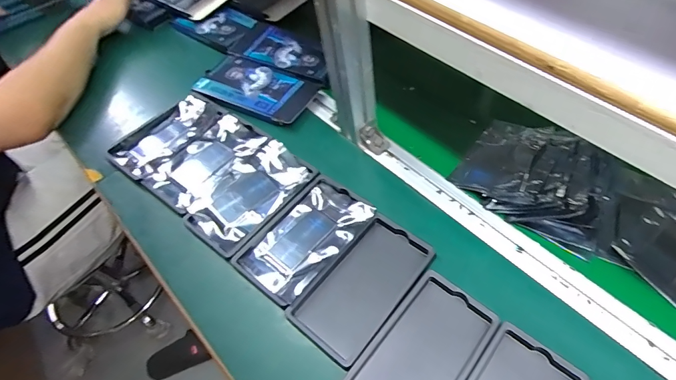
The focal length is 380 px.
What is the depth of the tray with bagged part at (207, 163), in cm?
52.8
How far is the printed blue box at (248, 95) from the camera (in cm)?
60.3
